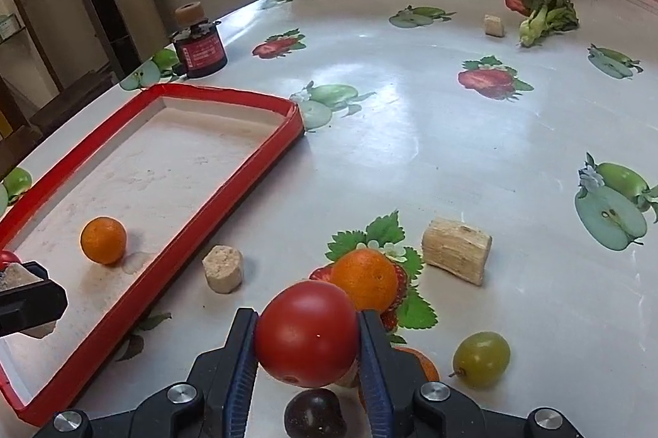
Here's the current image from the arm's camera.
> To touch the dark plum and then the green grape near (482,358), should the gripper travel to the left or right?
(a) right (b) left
a
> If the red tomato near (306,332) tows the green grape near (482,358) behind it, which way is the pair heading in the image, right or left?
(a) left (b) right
a
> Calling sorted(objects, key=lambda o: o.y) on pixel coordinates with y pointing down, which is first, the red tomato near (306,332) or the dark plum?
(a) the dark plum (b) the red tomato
b
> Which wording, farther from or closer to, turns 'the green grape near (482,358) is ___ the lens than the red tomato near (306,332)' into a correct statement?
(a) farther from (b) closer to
a
